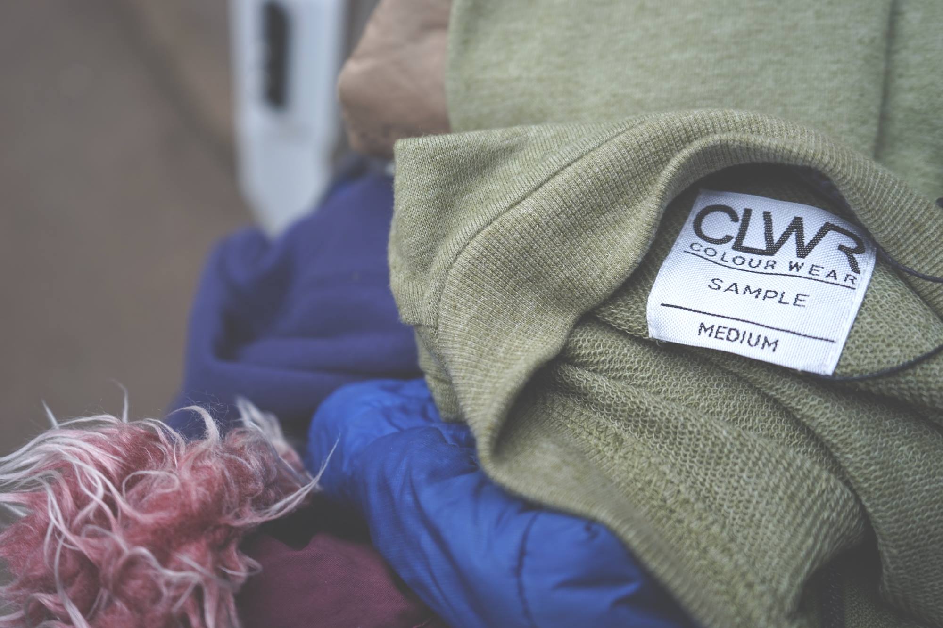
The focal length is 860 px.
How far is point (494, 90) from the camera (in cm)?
25.7
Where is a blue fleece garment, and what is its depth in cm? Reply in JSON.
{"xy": [297, 311], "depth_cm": 30.2}
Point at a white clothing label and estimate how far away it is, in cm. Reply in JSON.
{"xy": [763, 280], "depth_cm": 20.2}
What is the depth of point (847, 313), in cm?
19.6
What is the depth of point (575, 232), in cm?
20.7
